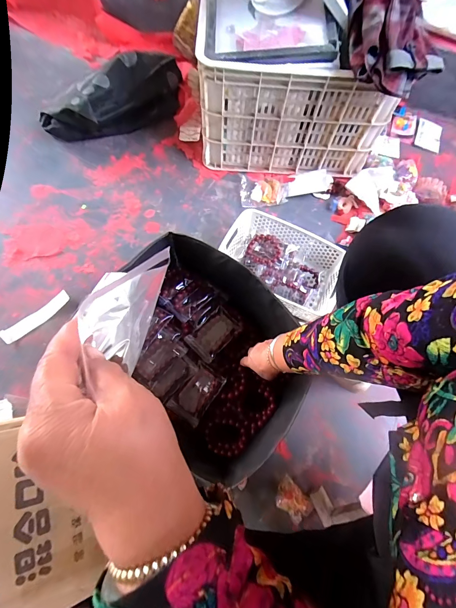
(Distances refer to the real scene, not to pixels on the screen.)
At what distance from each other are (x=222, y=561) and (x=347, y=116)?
90.3cm

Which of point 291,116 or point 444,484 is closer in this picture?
point 444,484

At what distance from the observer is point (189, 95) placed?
1024 millimetres

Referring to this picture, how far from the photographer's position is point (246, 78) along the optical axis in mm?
672

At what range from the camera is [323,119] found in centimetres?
77.0

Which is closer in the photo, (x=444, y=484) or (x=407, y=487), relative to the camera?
(x=444, y=484)

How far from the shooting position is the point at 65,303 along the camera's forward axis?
753 millimetres

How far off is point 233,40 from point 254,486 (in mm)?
995

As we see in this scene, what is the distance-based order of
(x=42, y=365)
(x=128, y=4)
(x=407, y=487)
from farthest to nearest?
(x=128, y=4) → (x=407, y=487) → (x=42, y=365)

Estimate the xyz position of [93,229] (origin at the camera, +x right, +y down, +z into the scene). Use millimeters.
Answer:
(-378, -209, 843)

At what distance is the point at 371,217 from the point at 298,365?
63.4 cm

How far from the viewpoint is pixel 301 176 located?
36.43 inches

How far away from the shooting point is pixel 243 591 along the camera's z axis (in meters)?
0.144

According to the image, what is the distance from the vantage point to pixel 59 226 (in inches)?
33.50

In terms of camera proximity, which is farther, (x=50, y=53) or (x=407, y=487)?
(x=50, y=53)

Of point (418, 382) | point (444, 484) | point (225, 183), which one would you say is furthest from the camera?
point (225, 183)

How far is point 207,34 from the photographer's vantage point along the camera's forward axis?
693mm

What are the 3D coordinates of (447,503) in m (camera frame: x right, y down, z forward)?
(0.131, 0.119, 0.178)

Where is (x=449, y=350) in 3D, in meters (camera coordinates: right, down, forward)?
(0.168, 0.035, 0.226)

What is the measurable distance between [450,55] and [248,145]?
0.689 m

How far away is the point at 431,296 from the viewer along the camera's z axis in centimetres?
25.0

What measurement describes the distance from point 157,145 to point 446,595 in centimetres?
109.8

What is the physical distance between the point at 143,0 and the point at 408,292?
4.760ft
